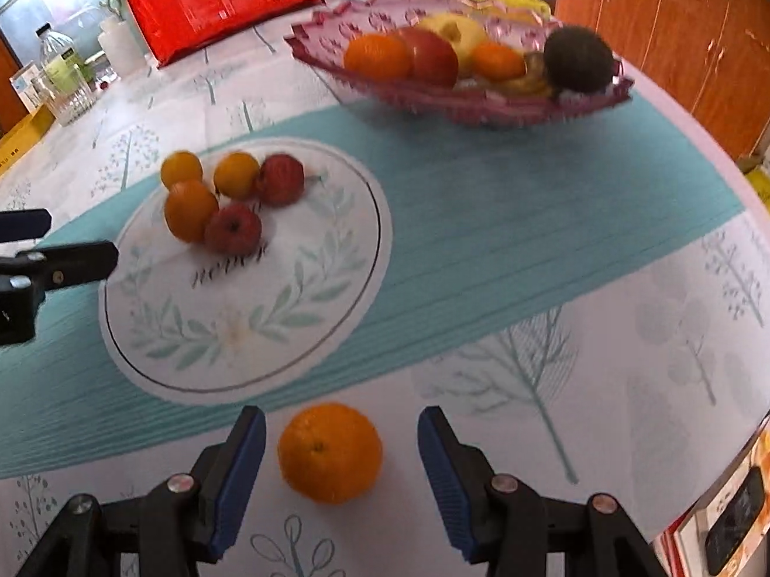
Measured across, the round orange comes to 4.0 centimetres.
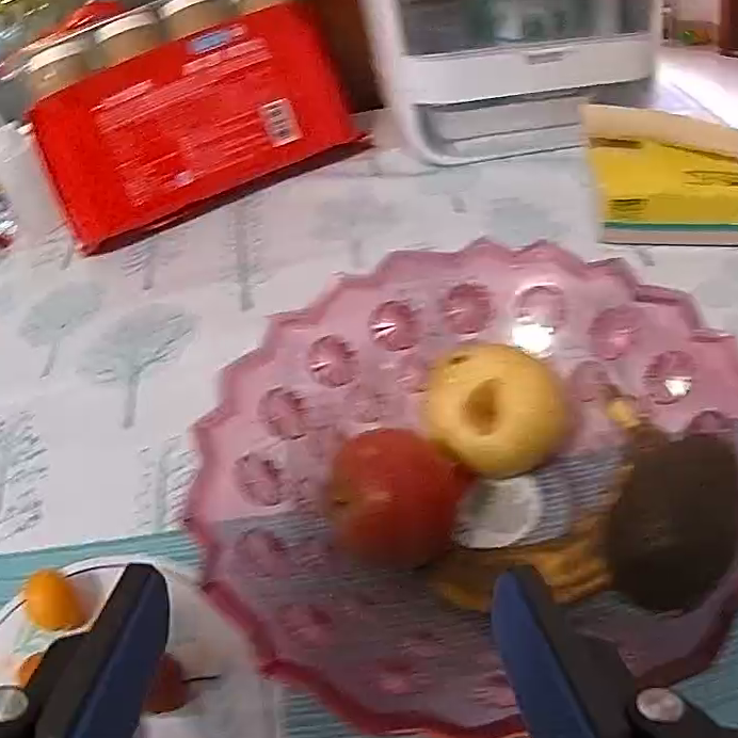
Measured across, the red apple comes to 6.0 centimetres.
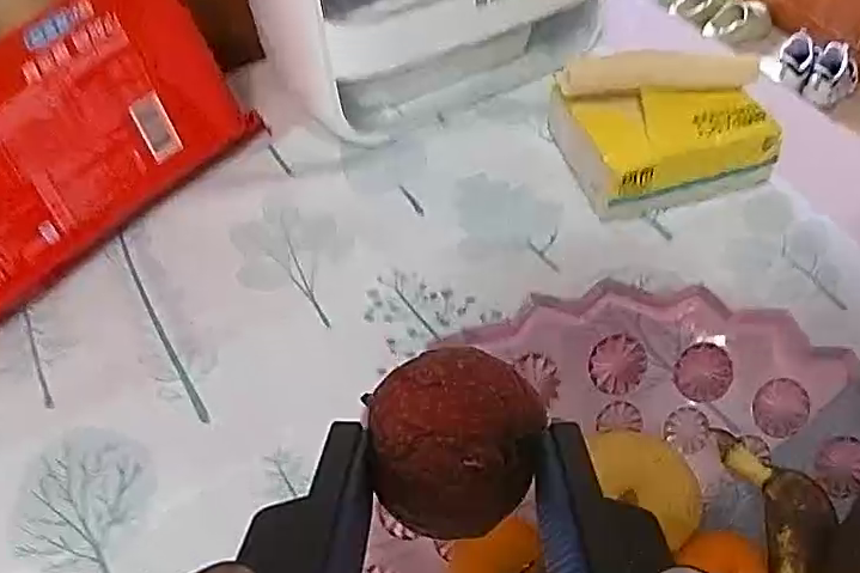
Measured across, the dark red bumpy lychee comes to 2.9 centimetres.
